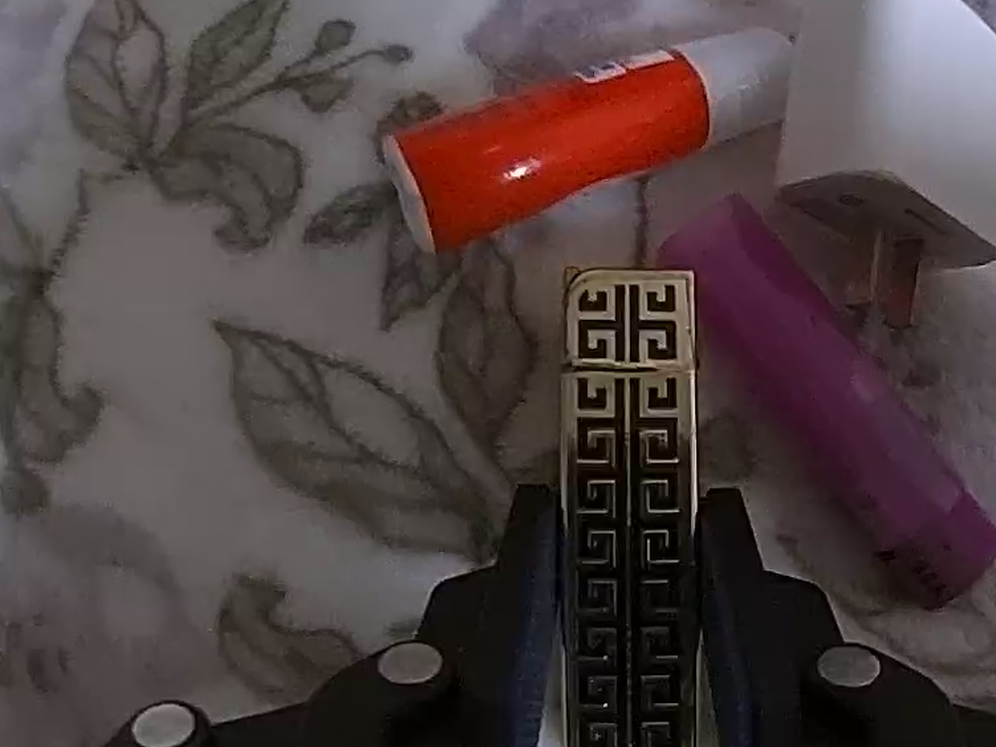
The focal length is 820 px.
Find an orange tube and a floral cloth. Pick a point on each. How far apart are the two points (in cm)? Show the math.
Orange tube: at (474, 171), depth ≈ 12.0 cm
Floral cloth: at (9, 369), depth ≈ 12.5 cm
Difference in the image plane ≈ 10.2 cm
Depth difference = 12.5 - 12.0 = 0.5 cm
Distance = √(difference in the image plane² + depth difference²) = √(10.2² + 0.5²) = 10.2 cm
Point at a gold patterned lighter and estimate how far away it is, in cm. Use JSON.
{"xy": [629, 405], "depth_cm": 11.8}
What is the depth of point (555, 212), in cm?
14.4
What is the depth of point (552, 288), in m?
0.14
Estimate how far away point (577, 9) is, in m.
0.15
